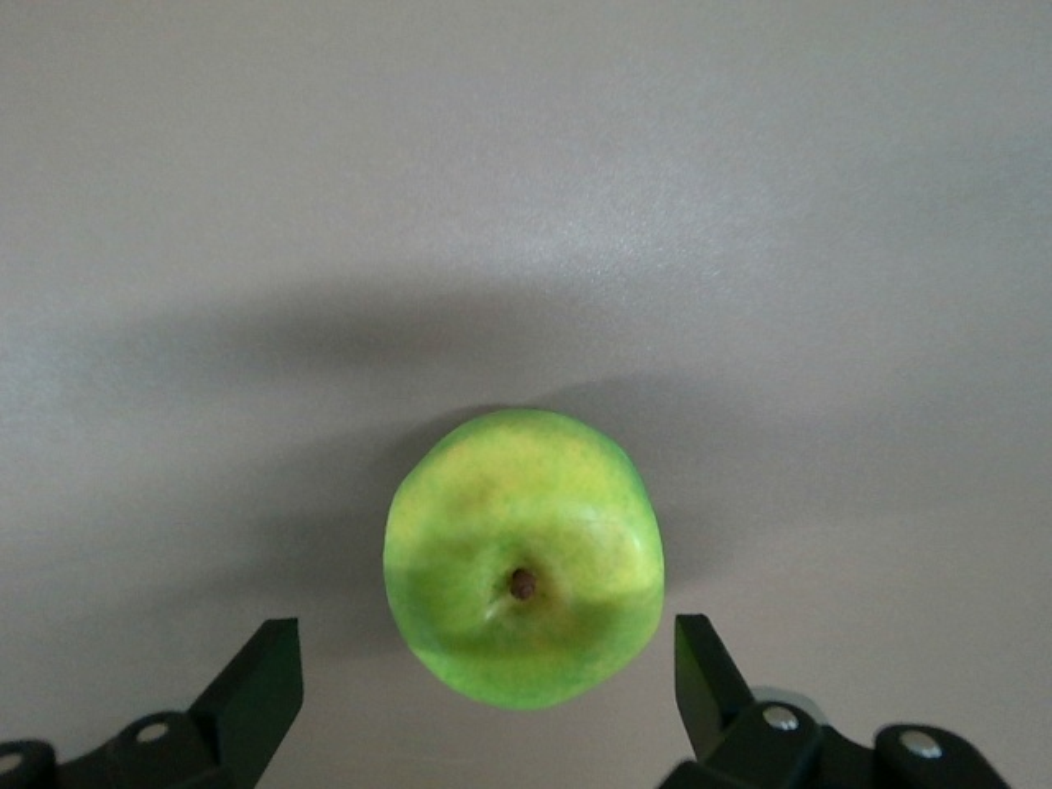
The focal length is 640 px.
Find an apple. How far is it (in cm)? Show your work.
Pixel: (523, 559)
Edge pixels: (391, 611), (652, 507)
Apparent span = sqrt((652 - 391)^2 + (611 - 507)^2) = 281 px
Physical span ≈ 7.6 cm
Distance from the camera = focal length * physical span / apparent span = 640 * 7.6 / 281 = 17.3 cm
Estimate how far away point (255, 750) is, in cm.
12.3
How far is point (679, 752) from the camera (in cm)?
24.0
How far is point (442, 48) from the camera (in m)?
0.199
